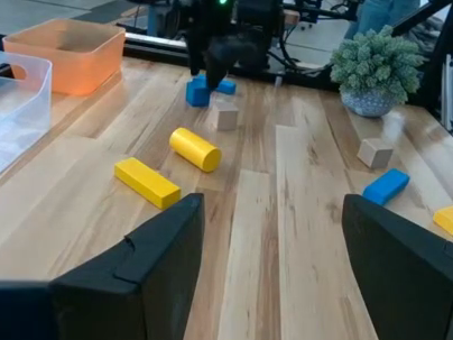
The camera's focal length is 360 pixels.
Measure the width of the tan block @ x=375, y=153 from the image. No need to be exact.
Answer:
4 centimetres
distance camera the yellow block @ x=136, y=174
No need to be exact.
Answer:
37 centimetres
What's the camera depth reading for the tan block @ x=375, y=153? No need to be exact.
Answer:
48 centimetres
